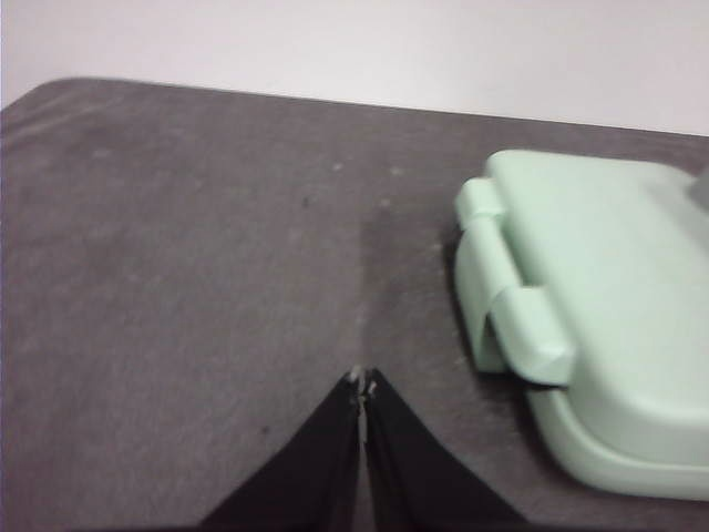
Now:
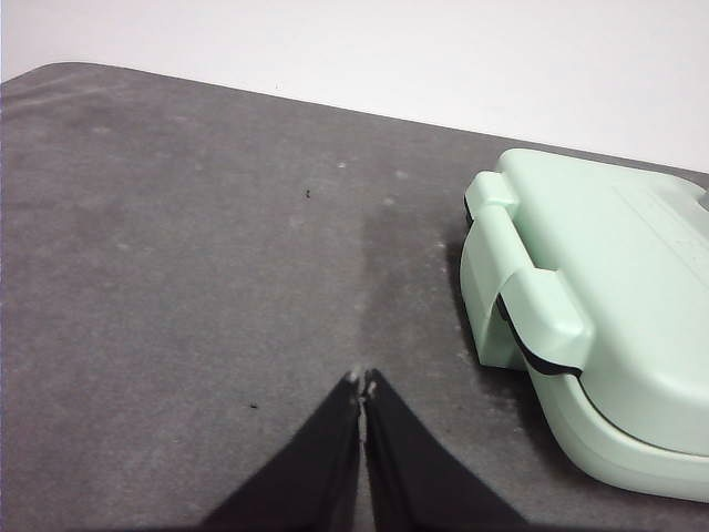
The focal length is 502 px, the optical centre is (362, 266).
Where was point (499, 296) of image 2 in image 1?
[487, 314]
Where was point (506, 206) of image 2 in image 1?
[494, 217]
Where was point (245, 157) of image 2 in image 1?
[242, 168]
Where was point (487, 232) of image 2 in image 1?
[476, 246]
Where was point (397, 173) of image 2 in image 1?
[392, 170]
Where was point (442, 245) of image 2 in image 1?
[439, 246]
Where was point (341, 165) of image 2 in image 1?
[337, 167]
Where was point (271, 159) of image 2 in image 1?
[268, 167]
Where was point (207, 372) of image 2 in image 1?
[221, 401]
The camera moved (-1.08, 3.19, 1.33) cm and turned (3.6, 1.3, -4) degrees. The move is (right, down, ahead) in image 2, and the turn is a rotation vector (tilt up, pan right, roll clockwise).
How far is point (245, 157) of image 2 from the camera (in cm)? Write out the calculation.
Match in image 1: (242, 168)
Lens distortion: small
Without the rotation = (242, 168) rotated by (-3.6, -1.3, 4) degrees = (237, 191)
Shift in y = 191 − 157 = 34 px
Pixels from centre = 191 − 266 = -75 px
Depth = (focal length × move down − pixels from centre × move ahead) ÷ shift = (502 × 3.19 − (-75) × 1.33) ÷ 34 = (1601.38 − (-99.75)) ÷ 34 = 1701.13 ÷ 34 = 50.0 cm
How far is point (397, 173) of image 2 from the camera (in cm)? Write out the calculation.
Match in image 1: (392, 170)
Lens distortion: small
Without the rotation = (392, 170) rotated by (-3.6, -1.3, 4) degrees = (386, 204)
Shift in y = 204 − 173 = 31 px
Pixels from centre = 204 − 266 = -62 px
Depth = (focal length × move down − pixels from centre × move ahead) ÷ shift = (502 × 3.19 − (-62) × 1.33) ÷ 31 = (1601.38 − (-82.46)) ÷ 31 = 1683.84 ÷ 31 = 54.3 cm
